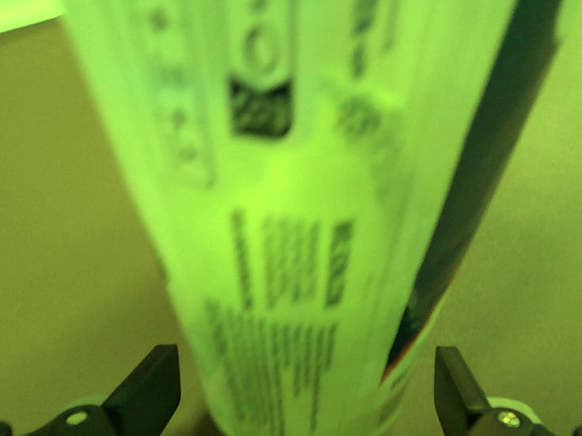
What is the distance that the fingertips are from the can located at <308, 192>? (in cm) approximately 12.9 cm
